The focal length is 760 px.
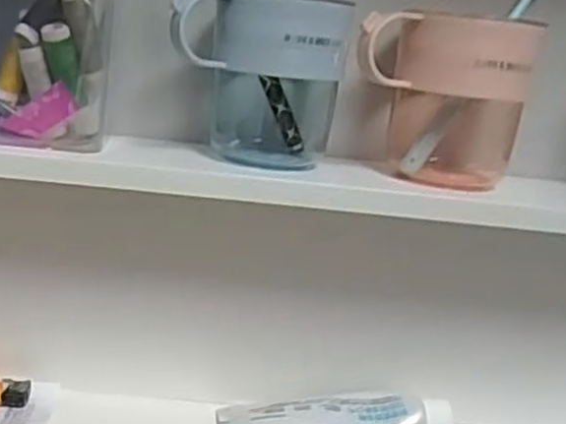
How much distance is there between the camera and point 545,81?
1.898 feet

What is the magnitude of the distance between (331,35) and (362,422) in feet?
0.875

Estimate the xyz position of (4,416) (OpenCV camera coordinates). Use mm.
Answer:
(-191, 140, 498)

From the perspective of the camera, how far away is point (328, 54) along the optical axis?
0.464 m

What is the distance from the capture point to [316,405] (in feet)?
1.790

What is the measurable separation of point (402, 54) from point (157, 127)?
171mm

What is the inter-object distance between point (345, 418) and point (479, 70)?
25.0cm

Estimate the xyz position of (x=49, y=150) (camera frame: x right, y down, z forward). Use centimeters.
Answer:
(-14.6, -3.9, 46.4)

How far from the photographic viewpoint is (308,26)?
1.492ft

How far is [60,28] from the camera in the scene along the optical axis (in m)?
0.443

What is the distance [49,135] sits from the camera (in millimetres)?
461

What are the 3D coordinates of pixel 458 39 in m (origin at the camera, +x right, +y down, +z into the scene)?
(0.100, -0.100, 0.468)

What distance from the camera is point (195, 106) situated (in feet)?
1.724

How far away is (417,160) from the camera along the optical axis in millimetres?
496

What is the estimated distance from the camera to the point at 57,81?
44.8 centimetres

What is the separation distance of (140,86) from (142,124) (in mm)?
27
